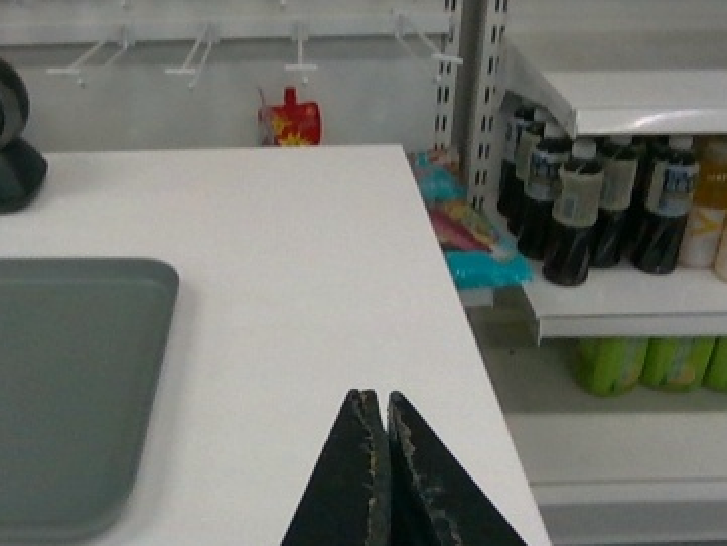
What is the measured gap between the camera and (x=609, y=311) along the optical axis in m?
1.125

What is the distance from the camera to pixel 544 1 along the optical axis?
1217mm

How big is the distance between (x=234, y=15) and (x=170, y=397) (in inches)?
32.20

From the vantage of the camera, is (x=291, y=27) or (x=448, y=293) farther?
(x=291, y=27)

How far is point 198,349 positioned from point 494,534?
47.1cm

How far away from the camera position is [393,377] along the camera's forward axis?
0.519m

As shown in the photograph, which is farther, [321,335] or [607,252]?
[607,252]

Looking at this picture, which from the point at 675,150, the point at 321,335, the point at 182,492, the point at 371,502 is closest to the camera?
the point at 371,502

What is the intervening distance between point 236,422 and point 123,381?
0.259ft

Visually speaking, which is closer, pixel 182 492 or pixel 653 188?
pixel 182 492

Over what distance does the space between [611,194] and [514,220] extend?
0.568ft

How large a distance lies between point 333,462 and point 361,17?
3.854ft

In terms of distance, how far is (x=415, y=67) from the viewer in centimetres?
125.0

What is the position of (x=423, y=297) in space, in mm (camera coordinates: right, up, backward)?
(44, -17, -599)

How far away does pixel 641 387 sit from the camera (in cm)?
138.3

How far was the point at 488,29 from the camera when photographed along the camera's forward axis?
4.019ft

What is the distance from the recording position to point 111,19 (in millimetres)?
1142

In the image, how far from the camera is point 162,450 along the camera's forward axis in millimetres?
452

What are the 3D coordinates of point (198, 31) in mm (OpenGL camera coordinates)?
(-244, 360, -1164)

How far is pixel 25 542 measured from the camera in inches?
15.50

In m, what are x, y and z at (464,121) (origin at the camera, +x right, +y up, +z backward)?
(0.163, 0.249, -1.322)

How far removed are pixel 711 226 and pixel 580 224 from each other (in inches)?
7.79

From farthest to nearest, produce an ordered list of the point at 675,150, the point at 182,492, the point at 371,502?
the point at 675,150, the point at 182,492, the point at 371,502
